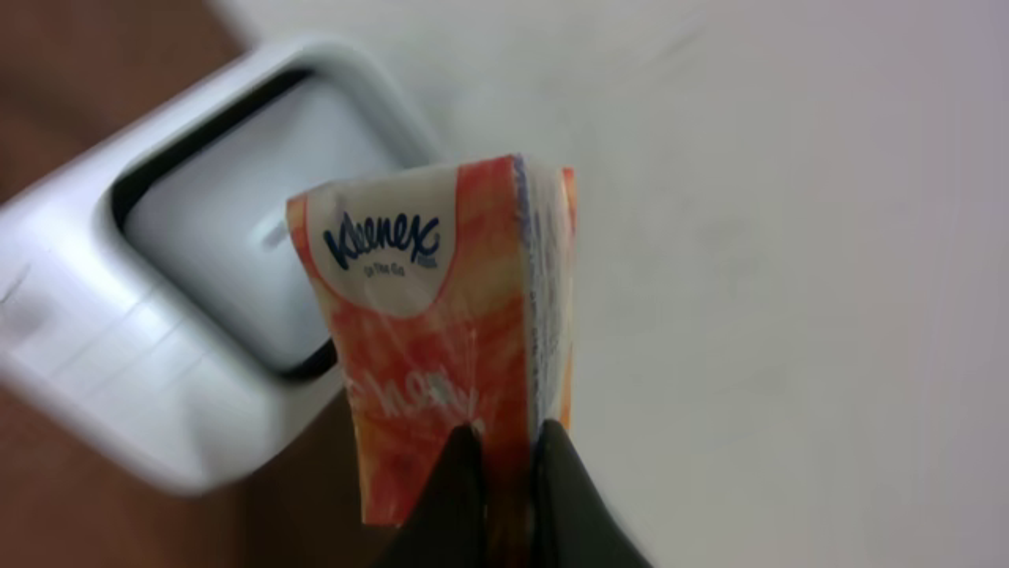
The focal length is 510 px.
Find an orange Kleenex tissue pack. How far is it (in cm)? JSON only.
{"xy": [435, 245], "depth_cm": 8.2}
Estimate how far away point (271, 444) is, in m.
0.141
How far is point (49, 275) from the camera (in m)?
0.115
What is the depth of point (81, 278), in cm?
11.7
